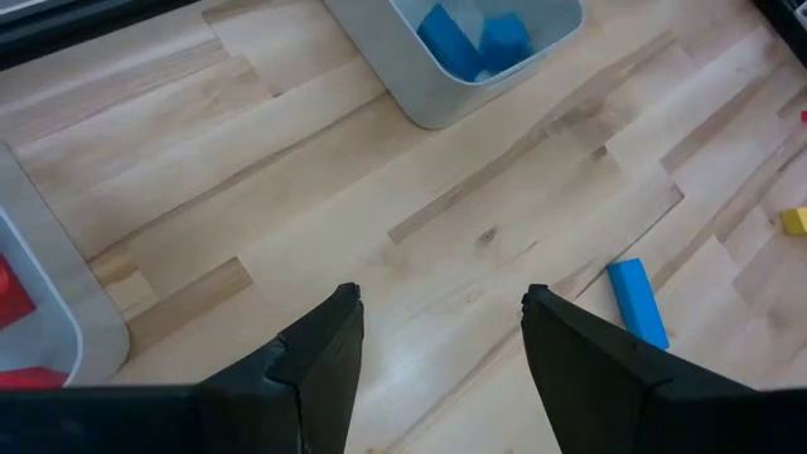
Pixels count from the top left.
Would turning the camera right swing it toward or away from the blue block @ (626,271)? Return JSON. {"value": "toward"}
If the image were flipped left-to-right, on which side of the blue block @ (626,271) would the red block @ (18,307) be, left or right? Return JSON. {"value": "right"}
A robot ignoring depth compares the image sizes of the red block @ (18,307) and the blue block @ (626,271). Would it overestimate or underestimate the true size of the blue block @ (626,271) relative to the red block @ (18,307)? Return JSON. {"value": "underestimate"}
